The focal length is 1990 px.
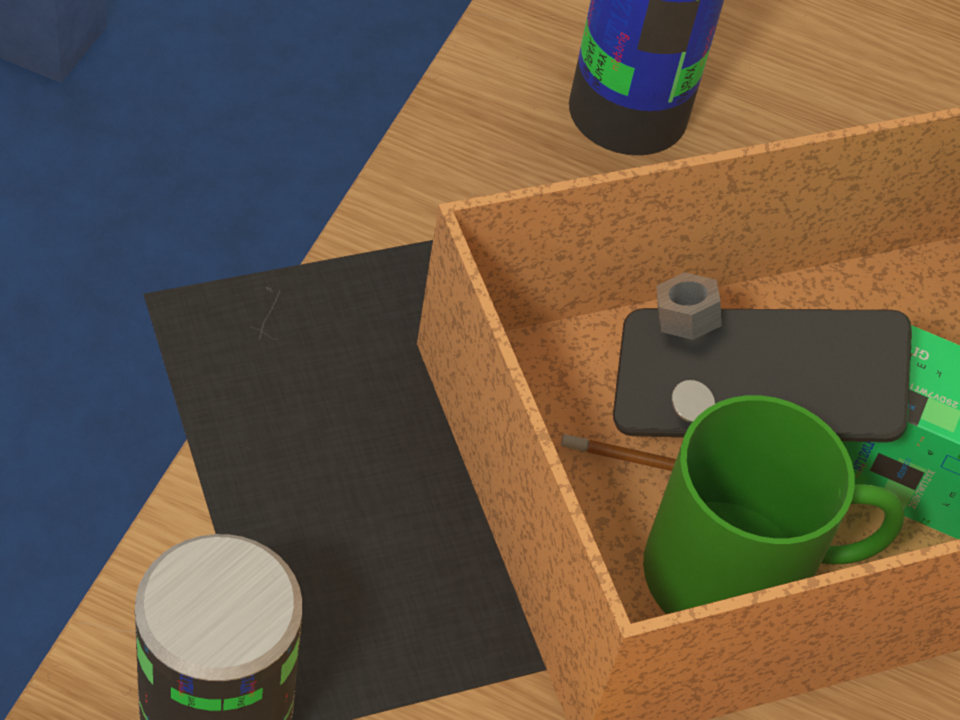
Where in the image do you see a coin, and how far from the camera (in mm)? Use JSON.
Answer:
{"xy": [691, 399], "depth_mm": 1035}

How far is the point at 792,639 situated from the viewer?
0.95 metres

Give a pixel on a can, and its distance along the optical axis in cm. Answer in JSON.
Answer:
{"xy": [217, 632], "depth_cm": 87.4}

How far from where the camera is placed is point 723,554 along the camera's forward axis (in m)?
0.96

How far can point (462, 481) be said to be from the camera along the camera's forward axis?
106.8 cm

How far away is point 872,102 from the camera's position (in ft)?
4.19

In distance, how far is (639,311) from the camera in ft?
3.53

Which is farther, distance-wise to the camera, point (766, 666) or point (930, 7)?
point (930, 7)

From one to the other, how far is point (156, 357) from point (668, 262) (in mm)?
1162

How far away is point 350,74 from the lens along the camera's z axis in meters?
2.48

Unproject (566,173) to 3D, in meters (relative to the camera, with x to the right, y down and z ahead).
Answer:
(0.053, -0.113, 1.210)

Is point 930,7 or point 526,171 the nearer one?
point 526,171

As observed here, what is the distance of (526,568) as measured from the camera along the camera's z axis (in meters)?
1.00

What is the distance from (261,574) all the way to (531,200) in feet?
0.86

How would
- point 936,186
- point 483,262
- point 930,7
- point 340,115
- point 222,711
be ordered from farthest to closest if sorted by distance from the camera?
point 340,115
point 930,7
point 936,186
point 483,262
point 222,711

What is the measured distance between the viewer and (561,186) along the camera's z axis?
1040 millimetres

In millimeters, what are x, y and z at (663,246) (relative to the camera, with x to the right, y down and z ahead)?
(102, -63, 1112)

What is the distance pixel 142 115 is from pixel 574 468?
4.737 ft

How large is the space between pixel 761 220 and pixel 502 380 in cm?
22.6
